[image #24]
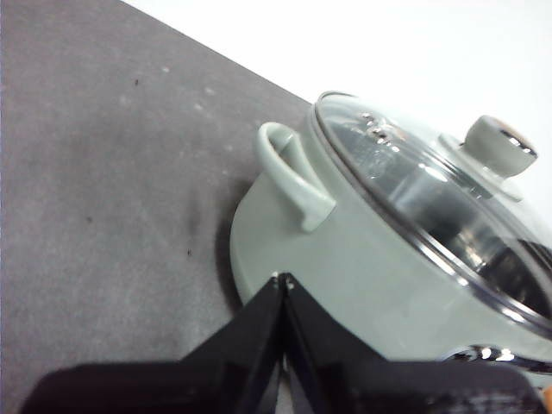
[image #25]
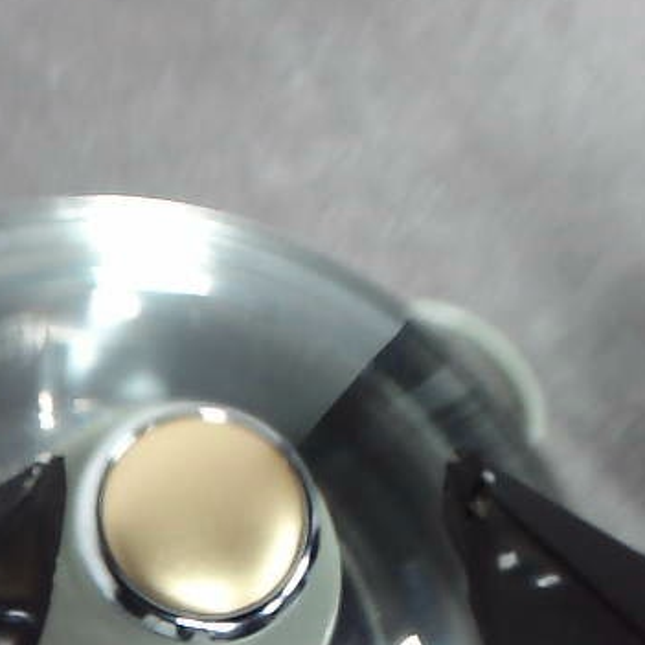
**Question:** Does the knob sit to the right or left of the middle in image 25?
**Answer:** left

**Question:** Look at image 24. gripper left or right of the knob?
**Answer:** left

